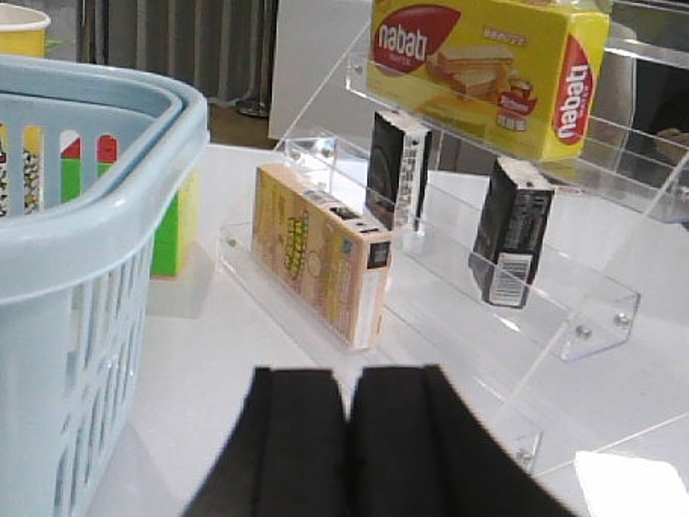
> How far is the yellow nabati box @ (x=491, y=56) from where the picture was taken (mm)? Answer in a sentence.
The z-distance from the camera to the yellow nabati box @ (x=491, y=56) is 477 mm.
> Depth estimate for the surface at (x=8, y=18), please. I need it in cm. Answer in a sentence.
The distance from the camera to the surface at (x=8, y=18) is 58.1 cm.
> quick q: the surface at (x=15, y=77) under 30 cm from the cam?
No
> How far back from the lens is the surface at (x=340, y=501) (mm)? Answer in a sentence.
Looking through the camera, the surface at (x=340, y=501) is about 87 mm away.
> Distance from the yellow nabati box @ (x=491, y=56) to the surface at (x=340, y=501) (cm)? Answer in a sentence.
The surface at (x=340, y=501) and the yellow nabati box @ (x=491, y=56) sit about 43.2 cm from each other.
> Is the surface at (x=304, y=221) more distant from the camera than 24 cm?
Yes
